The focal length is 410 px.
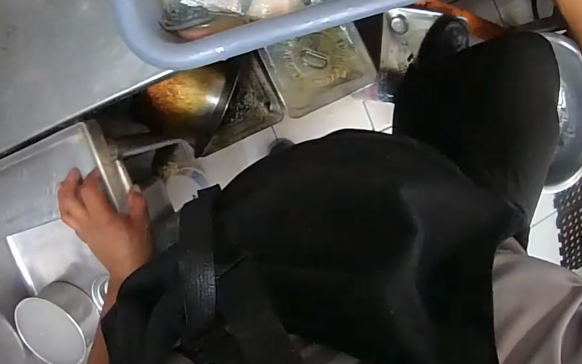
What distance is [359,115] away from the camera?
1.294 metres

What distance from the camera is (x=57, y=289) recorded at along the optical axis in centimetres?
88.1

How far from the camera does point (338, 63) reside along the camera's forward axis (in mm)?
933

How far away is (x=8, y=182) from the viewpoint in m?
0.489

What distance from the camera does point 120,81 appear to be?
44.7cm

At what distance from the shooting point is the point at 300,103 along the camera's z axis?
963 mm

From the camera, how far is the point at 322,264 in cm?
23.5

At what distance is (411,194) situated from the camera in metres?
0.259

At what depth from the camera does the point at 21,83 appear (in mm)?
450

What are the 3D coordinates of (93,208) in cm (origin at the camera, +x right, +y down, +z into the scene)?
(-23.1, 3.9, 44.6)
